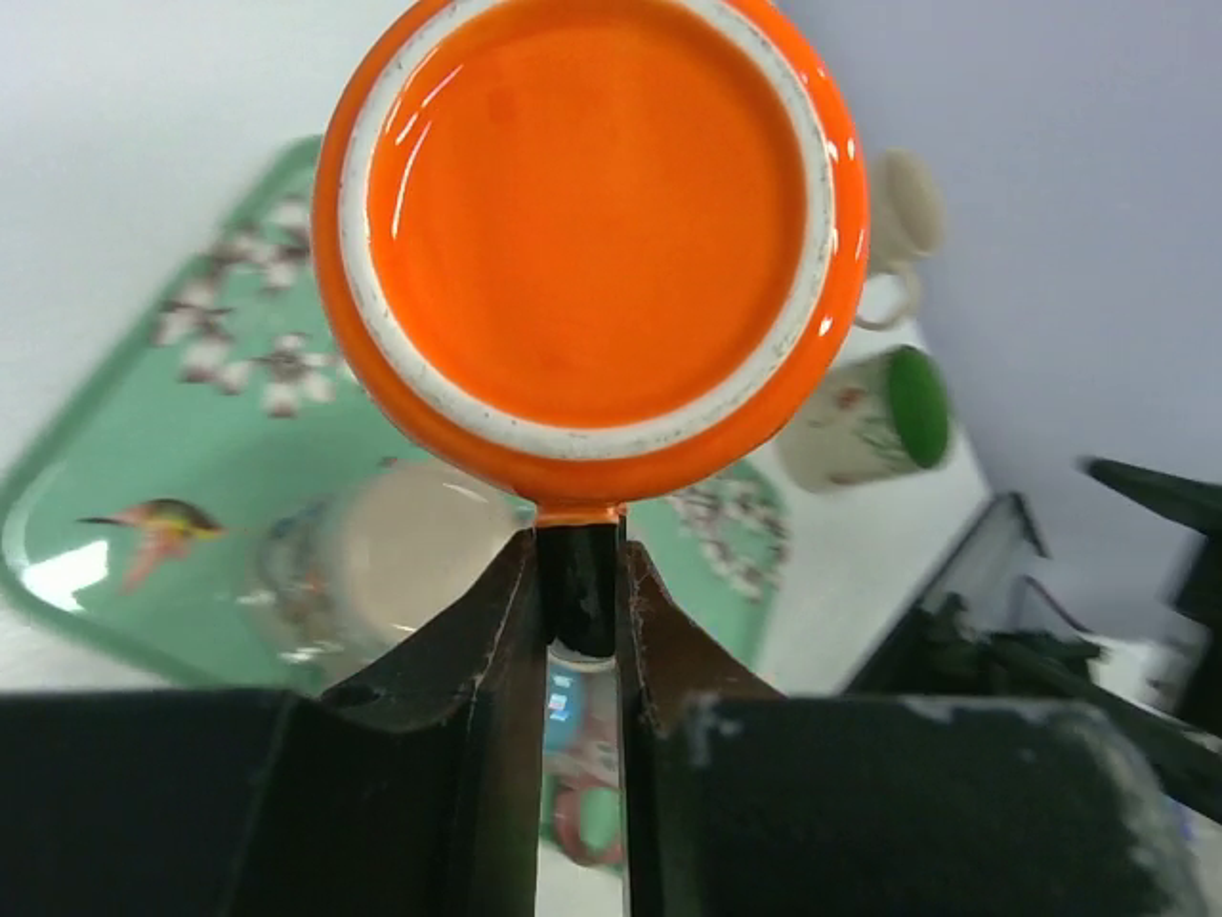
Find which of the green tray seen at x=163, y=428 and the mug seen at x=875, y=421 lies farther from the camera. the mug
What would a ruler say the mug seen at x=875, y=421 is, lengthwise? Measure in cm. 14.5 centimeters
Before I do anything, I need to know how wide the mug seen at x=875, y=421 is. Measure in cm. 9.2 centimeters
